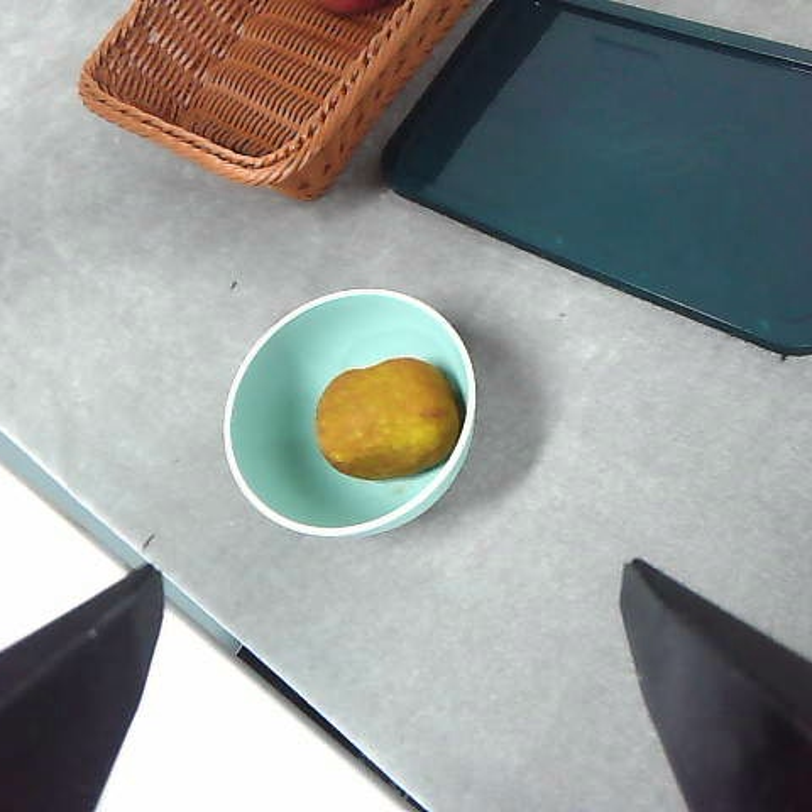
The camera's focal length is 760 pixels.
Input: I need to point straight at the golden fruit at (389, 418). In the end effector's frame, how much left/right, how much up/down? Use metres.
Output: Aligning the claw with the golden fruit at (389, 418) in the gripper's own frame takes 0.002 m to the left and 0.059 m down.
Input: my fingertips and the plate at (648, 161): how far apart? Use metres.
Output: Right now, the plate at (648, 161) is 0.352 m from the gripper tips.
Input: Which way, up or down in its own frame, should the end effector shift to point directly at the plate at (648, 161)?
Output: For pointing at the plate at (648, 161), the required vertical shift in the gripper frame is up.
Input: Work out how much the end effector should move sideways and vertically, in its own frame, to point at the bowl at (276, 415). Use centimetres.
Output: The in-plane displacement from the gripper axis to the bowl at (276, 415) amounts to 5.9 cm to the left and 7.2 cm down.
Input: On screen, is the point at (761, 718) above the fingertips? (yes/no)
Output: No.
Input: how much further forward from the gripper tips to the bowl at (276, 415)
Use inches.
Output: Ignoring sideways offset, the bowl at (276, 415) is ahead of the fingertips along the approach axis by 9.9 in.
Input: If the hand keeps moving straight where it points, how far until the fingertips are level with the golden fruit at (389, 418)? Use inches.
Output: The fingertips would draw even with the golden fruit at (389, 418) after a forward move of 8.5 in.
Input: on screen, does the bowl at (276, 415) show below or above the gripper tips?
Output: In the image, the bowl at (276, 415) is above the gripper tips.
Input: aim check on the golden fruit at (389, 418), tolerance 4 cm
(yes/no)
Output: No
